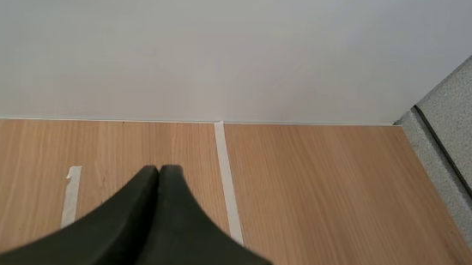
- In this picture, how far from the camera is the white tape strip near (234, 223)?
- approx. 34 cm
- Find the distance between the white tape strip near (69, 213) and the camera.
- approx. 32 cm
